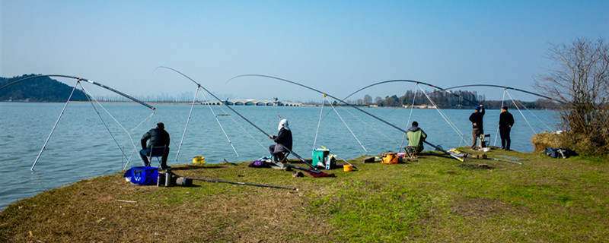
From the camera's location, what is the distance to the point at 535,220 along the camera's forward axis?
591cm

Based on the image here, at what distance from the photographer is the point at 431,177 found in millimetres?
9297

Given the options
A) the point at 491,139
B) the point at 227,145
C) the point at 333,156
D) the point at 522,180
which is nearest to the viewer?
the point at 522,180

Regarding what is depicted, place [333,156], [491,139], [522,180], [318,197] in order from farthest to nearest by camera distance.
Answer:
[491,139] → [333,156] → [522,180] → [318,197]

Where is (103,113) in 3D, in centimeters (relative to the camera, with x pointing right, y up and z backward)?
(-3877, 154, -7044)

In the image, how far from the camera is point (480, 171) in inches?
403

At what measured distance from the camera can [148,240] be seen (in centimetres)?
511

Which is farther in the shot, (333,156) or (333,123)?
(333,123)

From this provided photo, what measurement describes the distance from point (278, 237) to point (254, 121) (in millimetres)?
46030

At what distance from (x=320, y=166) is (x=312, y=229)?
552cm

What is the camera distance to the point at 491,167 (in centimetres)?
1088

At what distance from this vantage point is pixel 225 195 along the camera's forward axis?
7.47 metres

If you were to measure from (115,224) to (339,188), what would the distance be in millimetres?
4168

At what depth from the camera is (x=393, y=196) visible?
720 cm

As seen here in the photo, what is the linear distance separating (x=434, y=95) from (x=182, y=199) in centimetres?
1555

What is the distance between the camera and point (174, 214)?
621cm

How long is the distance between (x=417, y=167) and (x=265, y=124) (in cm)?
3487

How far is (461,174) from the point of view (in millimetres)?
9766

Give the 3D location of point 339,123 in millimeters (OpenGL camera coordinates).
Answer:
(4533, -249, -47875)

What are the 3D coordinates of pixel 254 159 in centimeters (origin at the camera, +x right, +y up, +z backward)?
(-235, -177, -1722)

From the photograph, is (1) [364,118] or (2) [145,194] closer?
(2) [145,194]

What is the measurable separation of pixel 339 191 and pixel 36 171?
1163 centimetres
